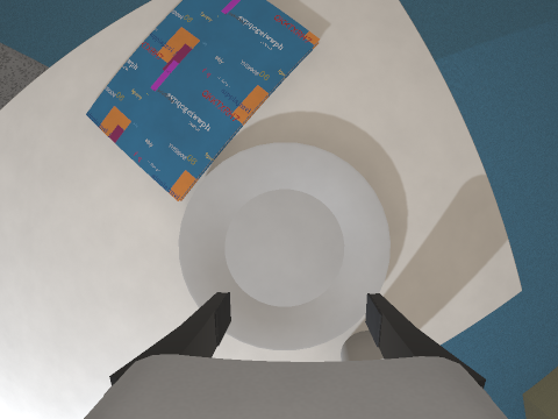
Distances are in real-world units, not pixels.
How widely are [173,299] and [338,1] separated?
419 mm

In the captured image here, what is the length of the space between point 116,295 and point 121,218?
3.89 inches

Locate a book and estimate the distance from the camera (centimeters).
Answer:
(198, 85), 35.8 centimeters

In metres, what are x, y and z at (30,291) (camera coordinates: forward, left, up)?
(0.389, 0.361, -0.118)

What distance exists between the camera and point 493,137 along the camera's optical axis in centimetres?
123.9

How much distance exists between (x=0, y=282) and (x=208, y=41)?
463 mm

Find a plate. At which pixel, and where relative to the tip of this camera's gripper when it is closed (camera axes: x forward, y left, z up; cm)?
(285, 244), offset (23.1, 0.1, 0.4)

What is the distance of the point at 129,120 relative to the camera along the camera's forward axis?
361mm

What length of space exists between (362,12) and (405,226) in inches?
10.65

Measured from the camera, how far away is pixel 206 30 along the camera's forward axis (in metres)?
0.354

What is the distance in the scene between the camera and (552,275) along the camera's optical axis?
127.6 centimetres

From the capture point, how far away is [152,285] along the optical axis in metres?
0.386

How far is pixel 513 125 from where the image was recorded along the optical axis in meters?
1.233

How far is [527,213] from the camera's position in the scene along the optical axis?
1258 millimetres

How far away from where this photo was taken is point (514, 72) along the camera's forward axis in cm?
121.7

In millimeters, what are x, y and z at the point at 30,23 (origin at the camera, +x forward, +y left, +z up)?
(1217, 1281, 937)
